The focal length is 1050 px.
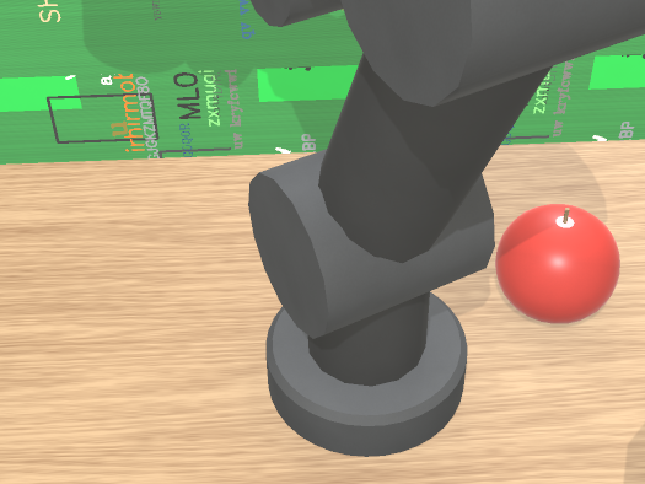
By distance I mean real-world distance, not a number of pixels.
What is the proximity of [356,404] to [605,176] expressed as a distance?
11.62 inches

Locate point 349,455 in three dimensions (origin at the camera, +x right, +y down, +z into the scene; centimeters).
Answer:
(1.5, 11.6, 57.5)

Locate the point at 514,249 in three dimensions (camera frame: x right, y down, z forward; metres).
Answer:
(0.112, 0.005, 0.619)

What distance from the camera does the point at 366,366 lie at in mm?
560

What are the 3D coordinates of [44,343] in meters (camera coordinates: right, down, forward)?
(-0.169, 0.062, 0.643)

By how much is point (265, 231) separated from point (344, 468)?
14.0 cm

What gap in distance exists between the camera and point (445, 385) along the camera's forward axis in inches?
22.47

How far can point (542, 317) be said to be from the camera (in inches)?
24.57

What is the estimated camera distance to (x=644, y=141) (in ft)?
2.56

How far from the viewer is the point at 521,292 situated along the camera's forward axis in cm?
61.9

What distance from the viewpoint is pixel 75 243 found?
707mm

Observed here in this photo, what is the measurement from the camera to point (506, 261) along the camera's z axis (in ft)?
2.04

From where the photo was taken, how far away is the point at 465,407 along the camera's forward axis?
603 millimetres

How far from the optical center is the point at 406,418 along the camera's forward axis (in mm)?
558

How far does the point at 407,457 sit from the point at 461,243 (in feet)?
0.45

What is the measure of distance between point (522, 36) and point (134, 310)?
407 millimetres
